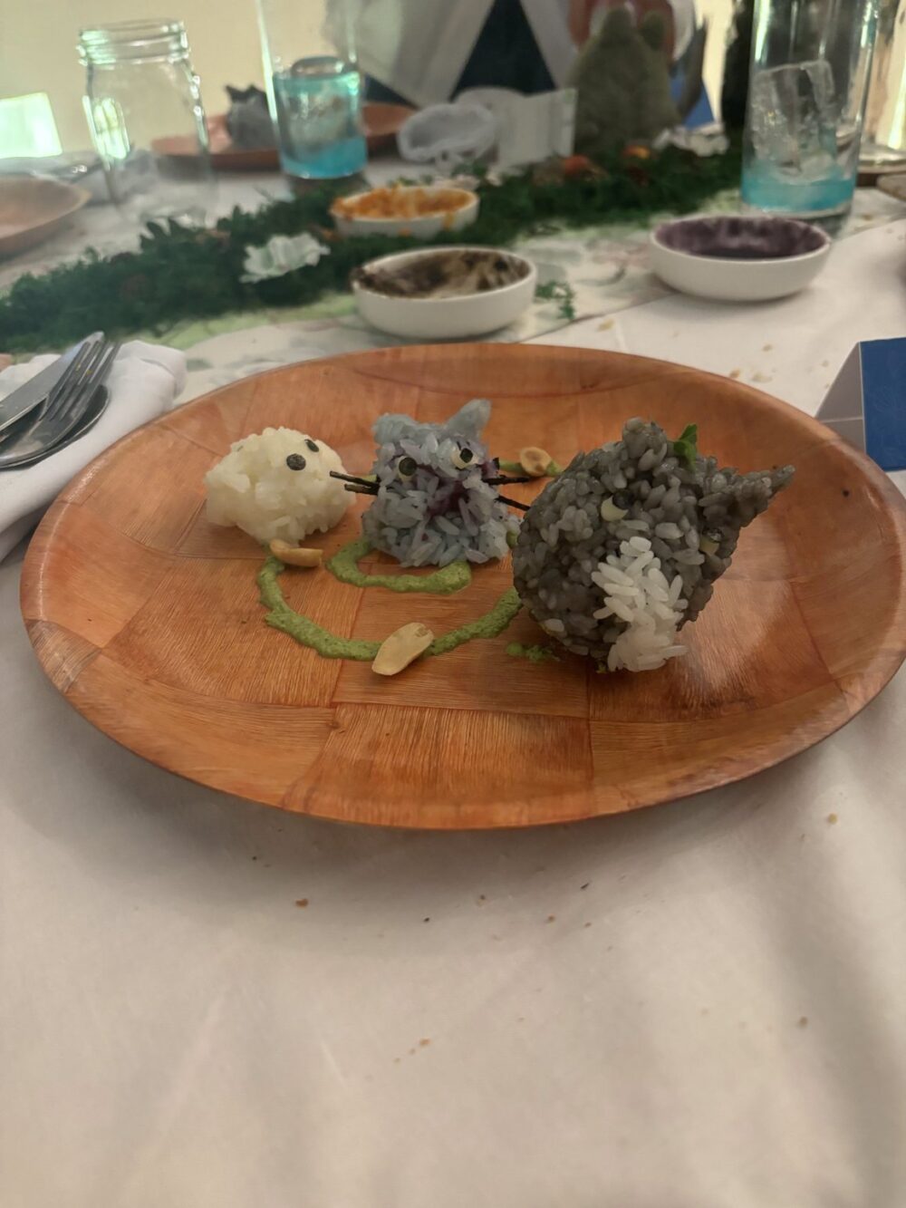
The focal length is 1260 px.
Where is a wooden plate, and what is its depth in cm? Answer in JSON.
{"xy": [268, 156], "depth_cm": 89.2}
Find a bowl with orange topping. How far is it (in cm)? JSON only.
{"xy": [405, 210], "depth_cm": 74.0}
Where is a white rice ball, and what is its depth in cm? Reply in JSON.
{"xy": [278, 486], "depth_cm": 47.4}
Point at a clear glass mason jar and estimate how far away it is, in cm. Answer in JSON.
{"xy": [149, 120], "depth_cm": 73.9}
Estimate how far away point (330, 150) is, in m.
0.853
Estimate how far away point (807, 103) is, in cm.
71.4
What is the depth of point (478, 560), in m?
0.471
